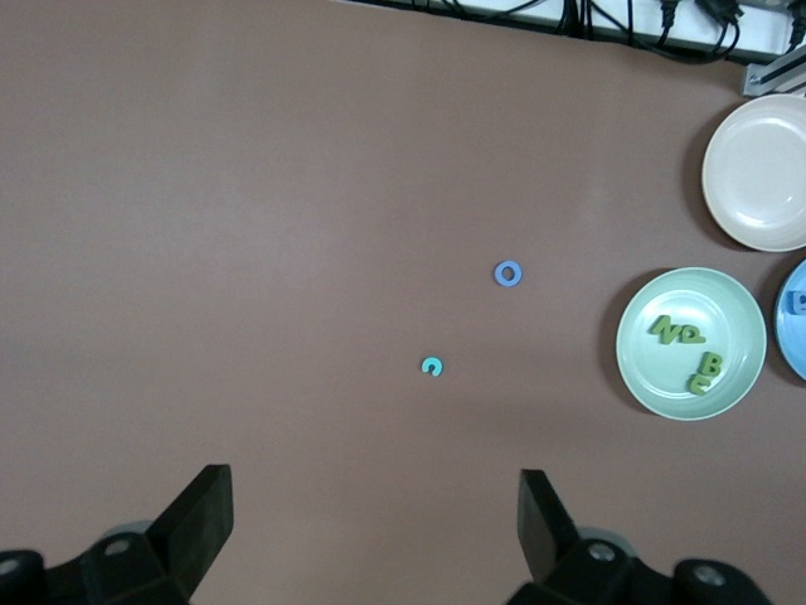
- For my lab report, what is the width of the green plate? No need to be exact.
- 197 mm.
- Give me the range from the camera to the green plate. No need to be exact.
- 644 mm.
